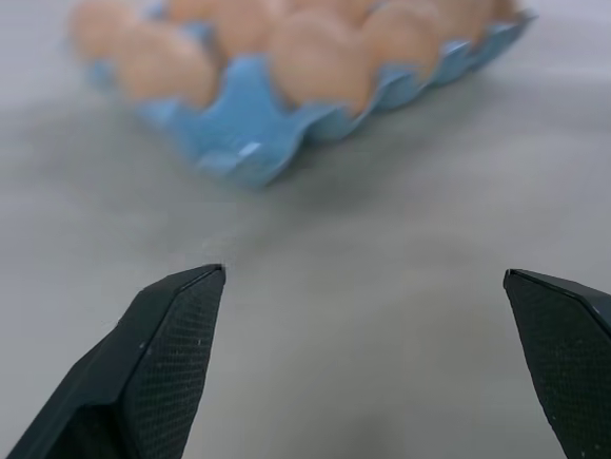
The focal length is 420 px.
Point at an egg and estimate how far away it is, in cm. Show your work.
Location: (317, 58)
Endpoints: (269, 52), (371, 67)
Apparent size = √((371 − 269)² + (67 − 52)²) = 103 px
Real size ≈ 4.1 cm
Depth = focal length × real size / apparent size = 420 × 4.1 / 103 = 16.7 cm
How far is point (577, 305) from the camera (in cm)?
7.3
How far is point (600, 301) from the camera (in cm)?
7.4
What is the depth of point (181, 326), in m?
0.07
